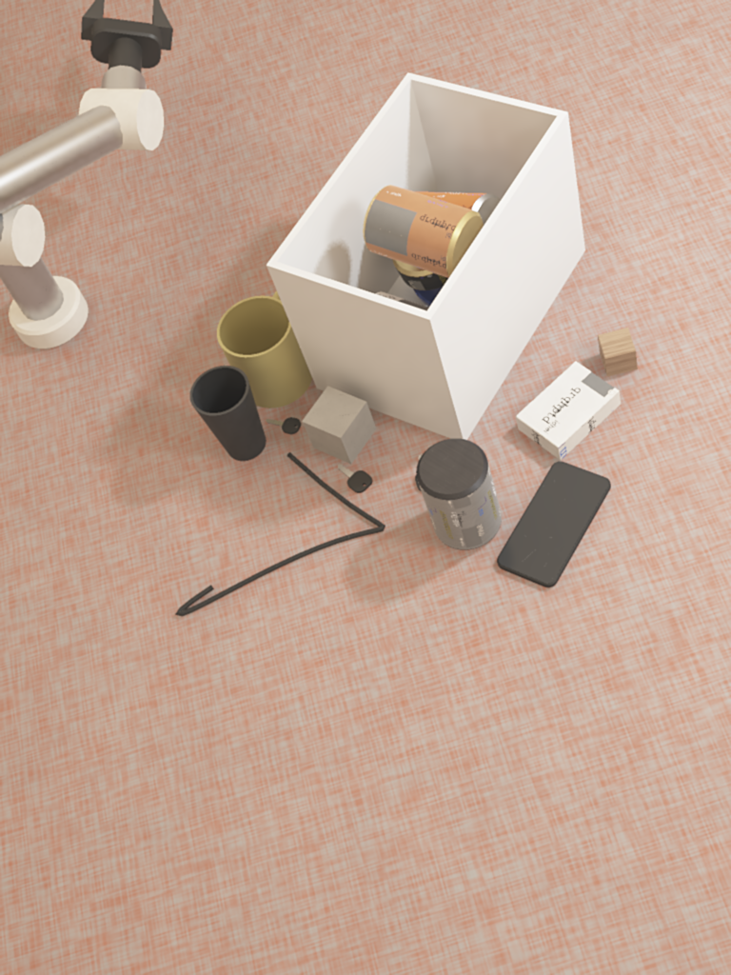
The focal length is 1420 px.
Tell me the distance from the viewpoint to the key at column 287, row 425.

1.64 meters

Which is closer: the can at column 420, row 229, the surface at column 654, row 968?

the surface at column 654, row 968

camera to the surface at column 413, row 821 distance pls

1.36 meters

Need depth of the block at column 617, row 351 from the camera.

1.56 meters

